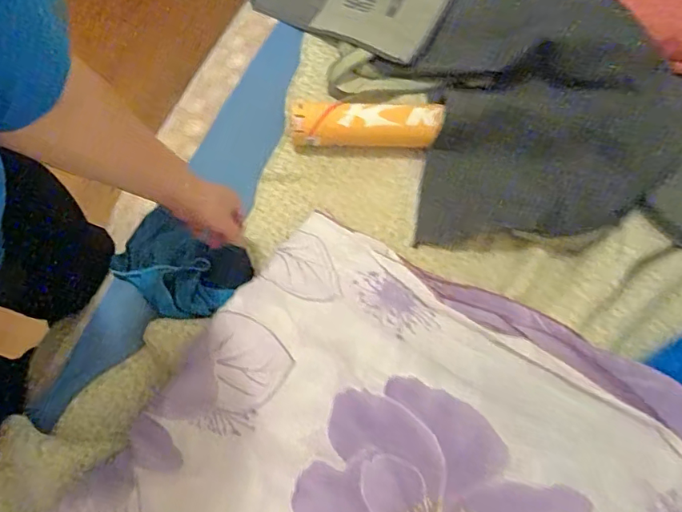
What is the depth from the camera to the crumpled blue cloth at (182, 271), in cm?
69.8
